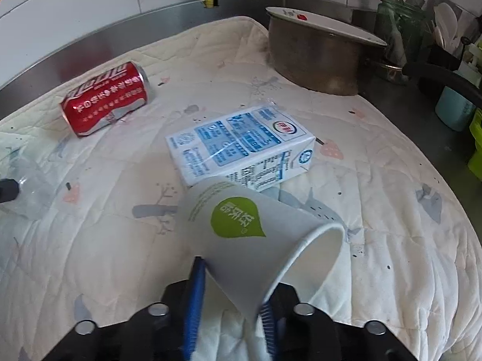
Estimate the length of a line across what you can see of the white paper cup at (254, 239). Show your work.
Physical span ~ 5.2 cm
Edges: (231, 300), (271, 198)
Apparent span = sqrt((271 - 231)**2 + (300 - 198)**2) = 110 px
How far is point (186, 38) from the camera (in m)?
0.338
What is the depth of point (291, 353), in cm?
6.3
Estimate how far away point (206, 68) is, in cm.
35.1
